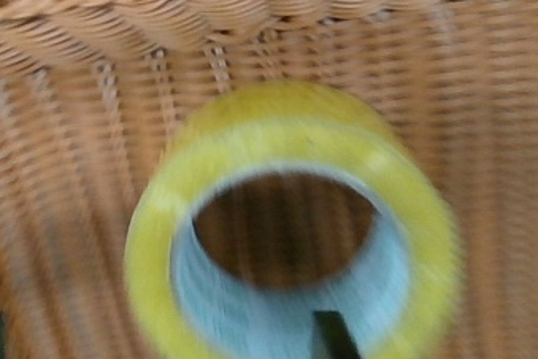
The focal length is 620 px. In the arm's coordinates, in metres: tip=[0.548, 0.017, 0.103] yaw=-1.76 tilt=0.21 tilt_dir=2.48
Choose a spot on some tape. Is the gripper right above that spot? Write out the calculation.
Tape: at (280, 261)
Where the gripper would land: (173, 272)
Error right in the image ≈ 0.036 m
Error up in the image ≈ -0.032 m
Image right, in the arm's axes = (cos(yaw), sin(yaw)) = (cos(-1.76), sin(-1.76)) = (-0.188, -0.982)
Image up, in the arm's axes = (-sin(yaw), cos(yaw)) = (0.982, -0.188)
Move = error right * image right + error up * image up = 0.036 * (-0.188, -0.982) + (-0.032) * (0.982, -0.188) = (-0.038, -0.029) m
Goal = tip + move = (0.548, 0.017) + (-0.038, -0.029) = (0.510, -0.012) m
Length of the move = sqrt((-0.038)^2 + (-0.029)^2) = 0.048 m
Lined up (within 0.02 m)? 0.048 >= 0.02, so no
